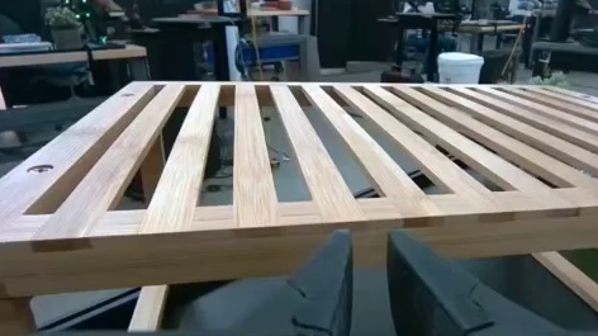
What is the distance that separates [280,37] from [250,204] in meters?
4.744

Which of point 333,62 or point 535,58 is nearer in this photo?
point 535,58

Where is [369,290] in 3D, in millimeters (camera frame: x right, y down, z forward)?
(65, 112, 369)

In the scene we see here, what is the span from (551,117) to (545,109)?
0.073 ft

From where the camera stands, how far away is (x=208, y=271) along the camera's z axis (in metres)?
0.135

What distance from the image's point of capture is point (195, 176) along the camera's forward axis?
0.558 ft

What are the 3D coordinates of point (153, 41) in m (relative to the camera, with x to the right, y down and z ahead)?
(-0.979, -0.860, 2.883)

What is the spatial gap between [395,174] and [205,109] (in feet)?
0.489

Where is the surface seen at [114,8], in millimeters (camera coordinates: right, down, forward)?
(-1187, -1034, 2764)

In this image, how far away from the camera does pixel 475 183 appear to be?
161 millimetres

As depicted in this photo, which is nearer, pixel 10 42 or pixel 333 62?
pixel 10 42

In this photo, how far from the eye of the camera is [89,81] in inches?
103.21

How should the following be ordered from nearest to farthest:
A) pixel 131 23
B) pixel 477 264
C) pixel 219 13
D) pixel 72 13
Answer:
1. pixel 477 264
2. pixel 72 13
3. pixel 131 23
4. pixel 219 13

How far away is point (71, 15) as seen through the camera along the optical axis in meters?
2.363

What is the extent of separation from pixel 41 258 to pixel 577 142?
10.16 inches

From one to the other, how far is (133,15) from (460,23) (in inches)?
139.47

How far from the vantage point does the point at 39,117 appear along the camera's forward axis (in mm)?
2283

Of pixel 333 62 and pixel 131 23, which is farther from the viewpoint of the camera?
pixel 333 62

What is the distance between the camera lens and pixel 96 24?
2.609 metres

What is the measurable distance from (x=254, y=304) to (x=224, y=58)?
3166mm

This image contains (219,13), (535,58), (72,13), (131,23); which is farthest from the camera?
(219,13)

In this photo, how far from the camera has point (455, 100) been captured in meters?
0.309

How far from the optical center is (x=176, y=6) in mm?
2964
